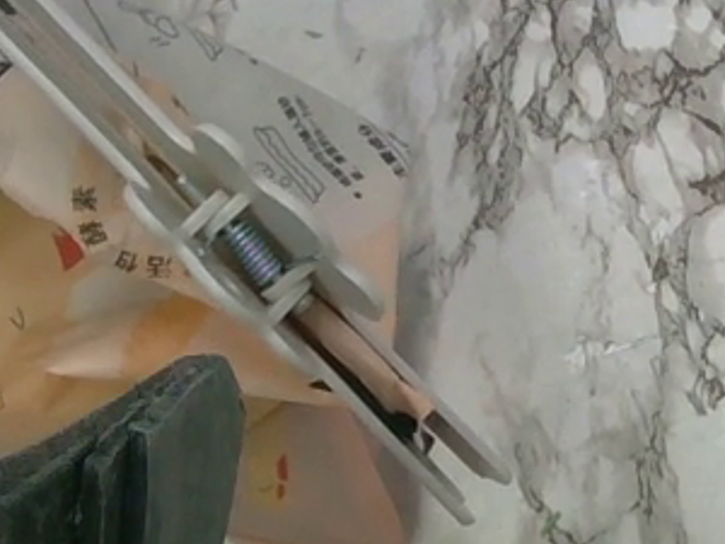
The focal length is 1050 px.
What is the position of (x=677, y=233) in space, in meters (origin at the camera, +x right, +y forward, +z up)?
(0.101, 0.326, 0.012)

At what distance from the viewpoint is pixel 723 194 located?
326mm

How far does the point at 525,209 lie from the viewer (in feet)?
1.114

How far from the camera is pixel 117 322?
24.8 centimetres

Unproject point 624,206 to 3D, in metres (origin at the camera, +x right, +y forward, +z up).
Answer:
(0.086, 0.332, 0.021)

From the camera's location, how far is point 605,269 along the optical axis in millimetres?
327

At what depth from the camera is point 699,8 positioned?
1.148ft

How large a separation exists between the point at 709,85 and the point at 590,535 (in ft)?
0.503

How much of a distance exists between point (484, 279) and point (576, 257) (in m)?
0.030

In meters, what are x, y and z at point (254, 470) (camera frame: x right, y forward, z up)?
(-0.028, 0.295, -0.054)

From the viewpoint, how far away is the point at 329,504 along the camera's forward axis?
0.994 feet

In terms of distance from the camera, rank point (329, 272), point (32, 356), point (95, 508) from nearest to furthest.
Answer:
point (95, 508), point (329, 272), point (32, 356)

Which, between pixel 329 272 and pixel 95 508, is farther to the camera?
pixel 329 272

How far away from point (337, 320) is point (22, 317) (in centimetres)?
9.2

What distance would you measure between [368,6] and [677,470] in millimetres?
194

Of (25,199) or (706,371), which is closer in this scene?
(25,199)

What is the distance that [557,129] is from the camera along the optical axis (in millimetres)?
347

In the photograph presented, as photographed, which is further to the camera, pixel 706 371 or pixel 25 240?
pixel 706 371

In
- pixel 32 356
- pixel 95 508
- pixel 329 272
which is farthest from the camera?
pixel 32 356

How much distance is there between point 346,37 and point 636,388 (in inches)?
6.31

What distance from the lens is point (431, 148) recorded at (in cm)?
35.4

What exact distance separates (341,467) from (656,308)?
4.24 inches

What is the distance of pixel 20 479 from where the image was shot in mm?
104
